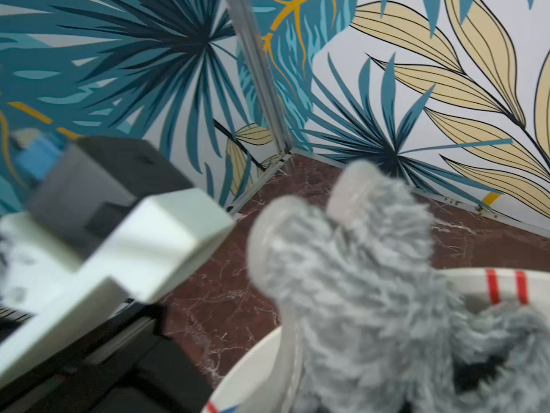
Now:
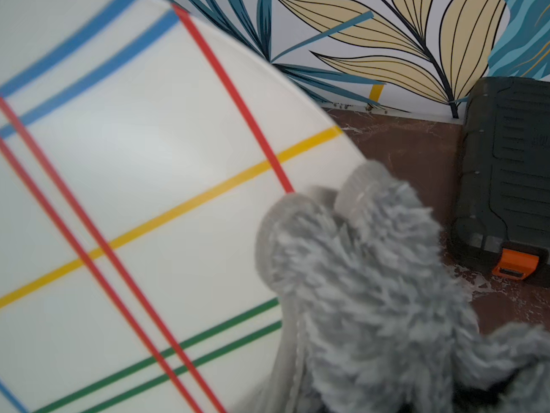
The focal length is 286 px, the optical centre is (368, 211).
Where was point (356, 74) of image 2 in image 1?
[476, 180]
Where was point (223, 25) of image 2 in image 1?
[368, 120]
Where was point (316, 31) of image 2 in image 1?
[451, 142]
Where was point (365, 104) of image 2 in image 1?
[476, 204]
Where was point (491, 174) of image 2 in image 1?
out of view
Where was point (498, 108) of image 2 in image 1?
out of view
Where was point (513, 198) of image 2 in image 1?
out of view
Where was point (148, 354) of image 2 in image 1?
out of view
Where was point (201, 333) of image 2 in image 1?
out of view
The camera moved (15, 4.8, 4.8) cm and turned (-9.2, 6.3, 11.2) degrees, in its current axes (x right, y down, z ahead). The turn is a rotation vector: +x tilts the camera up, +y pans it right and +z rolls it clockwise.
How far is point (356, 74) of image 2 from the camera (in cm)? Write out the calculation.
In image 1: (476, 180)
Lens distortion: small, but non-square pixels can throw off triangulation
Estimated depth ≈ 51.0 cm
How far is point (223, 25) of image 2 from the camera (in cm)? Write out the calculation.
In image 1: (368, 120)
Lens distortion: small, but non-square pixels can throw off triangulation
Estimated depth ≈ 50.0 cm
